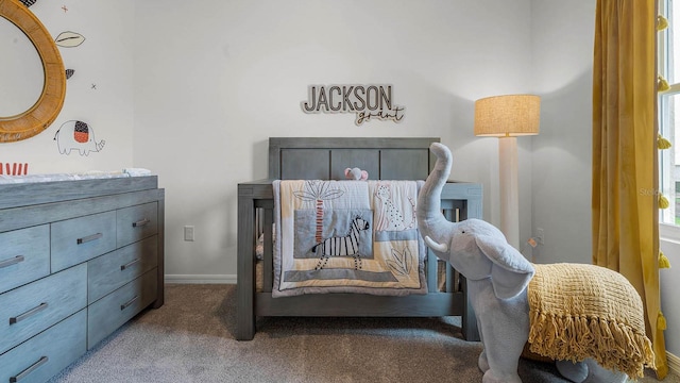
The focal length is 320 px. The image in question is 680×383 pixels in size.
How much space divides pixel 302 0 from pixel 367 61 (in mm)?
653

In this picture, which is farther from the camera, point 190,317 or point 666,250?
point 190,317

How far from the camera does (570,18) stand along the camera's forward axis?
2016 millimetres

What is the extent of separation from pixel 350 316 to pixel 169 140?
6.03 ft

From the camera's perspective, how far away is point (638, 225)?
1.37 metres

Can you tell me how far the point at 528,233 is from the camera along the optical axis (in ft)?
7.99

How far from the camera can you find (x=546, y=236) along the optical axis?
7.39ft

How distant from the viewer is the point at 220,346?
151 cm

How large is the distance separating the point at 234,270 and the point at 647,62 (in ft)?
8.58

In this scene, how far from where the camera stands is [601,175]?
1.55m

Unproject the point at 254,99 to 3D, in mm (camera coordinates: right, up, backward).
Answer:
(-639, 687, -2420)

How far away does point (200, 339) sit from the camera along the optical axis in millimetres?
1567

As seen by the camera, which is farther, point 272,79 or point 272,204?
point 272,79

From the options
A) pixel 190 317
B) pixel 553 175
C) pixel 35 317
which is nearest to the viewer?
pixel 35 317

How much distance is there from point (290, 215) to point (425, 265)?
701 mm

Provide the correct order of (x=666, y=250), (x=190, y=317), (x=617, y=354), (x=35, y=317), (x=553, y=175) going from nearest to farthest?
1. (x=617, y=354)
2. (x=35, y=317)
3. (x=666, y=250)
4. (x=190, y=317)
5. (x=553, y=175)

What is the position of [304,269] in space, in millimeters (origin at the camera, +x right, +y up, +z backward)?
(-166, -365, -1513)

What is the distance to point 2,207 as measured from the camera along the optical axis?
1044 mm

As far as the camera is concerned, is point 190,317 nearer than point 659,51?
No

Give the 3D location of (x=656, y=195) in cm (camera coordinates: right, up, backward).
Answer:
(129, -2, -132)

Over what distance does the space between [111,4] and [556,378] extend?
3261 millimetres

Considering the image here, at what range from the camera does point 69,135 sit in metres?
1.92

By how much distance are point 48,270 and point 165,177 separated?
130 cm
